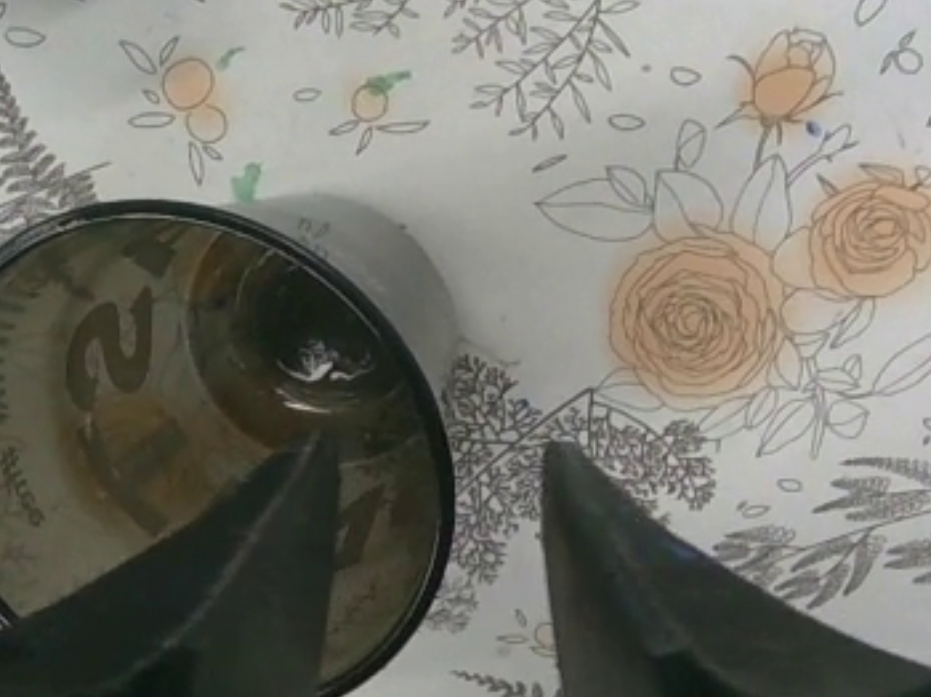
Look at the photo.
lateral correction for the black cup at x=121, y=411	left
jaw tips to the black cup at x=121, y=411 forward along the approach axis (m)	0.044
